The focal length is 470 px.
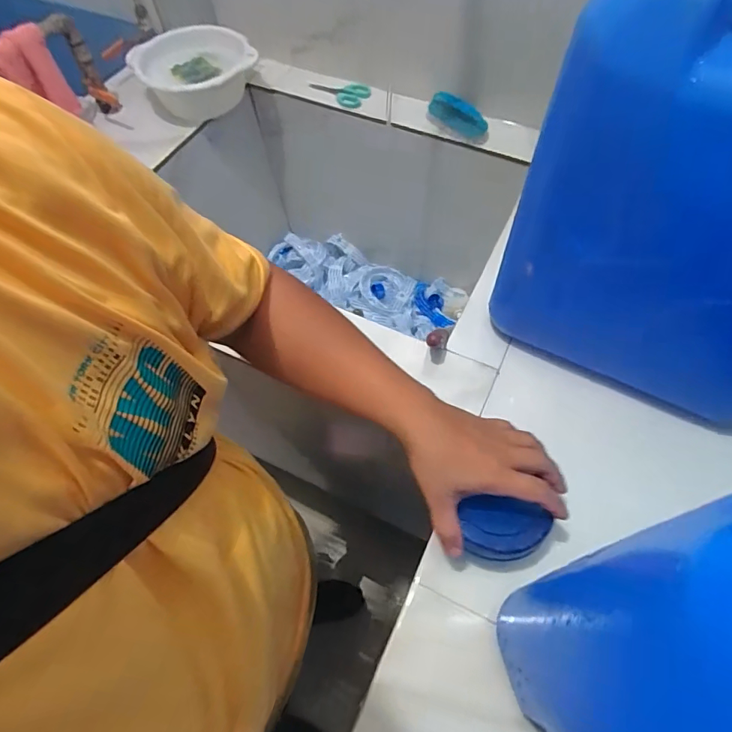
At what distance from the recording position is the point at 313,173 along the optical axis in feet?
3.638

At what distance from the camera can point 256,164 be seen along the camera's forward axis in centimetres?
111.0

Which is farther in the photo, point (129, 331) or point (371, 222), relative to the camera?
point (371, 222)

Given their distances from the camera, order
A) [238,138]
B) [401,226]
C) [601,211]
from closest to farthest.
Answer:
[601,211], [238,138], [401,226]

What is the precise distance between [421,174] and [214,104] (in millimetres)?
444

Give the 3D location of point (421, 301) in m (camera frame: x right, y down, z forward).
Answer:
(0.129, -0.152, 1.097)

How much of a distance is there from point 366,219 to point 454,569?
2.979ft

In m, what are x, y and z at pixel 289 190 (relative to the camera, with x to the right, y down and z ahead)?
(-0.189, -0.433, 1.155)

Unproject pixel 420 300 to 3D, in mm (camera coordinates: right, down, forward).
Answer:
(127, -154, 1098)

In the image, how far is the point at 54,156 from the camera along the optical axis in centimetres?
22.6

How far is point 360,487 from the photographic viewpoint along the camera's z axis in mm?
860

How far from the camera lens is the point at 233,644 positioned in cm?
33.4

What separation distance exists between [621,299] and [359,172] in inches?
30.08

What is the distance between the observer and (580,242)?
0.450m

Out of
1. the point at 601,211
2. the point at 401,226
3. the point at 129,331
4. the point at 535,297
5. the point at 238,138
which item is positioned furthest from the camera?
the point at 401,226

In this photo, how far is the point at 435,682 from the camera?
0.437m

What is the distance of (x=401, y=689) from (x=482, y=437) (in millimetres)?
245

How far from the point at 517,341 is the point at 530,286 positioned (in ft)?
0.341

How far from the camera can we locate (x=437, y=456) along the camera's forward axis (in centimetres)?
42.9

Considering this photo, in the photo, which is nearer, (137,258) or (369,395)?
(137,258)

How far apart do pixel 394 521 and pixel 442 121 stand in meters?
0.768

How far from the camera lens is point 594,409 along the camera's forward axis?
1.940 feet

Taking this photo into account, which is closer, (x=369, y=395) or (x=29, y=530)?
(x=29, y=530)
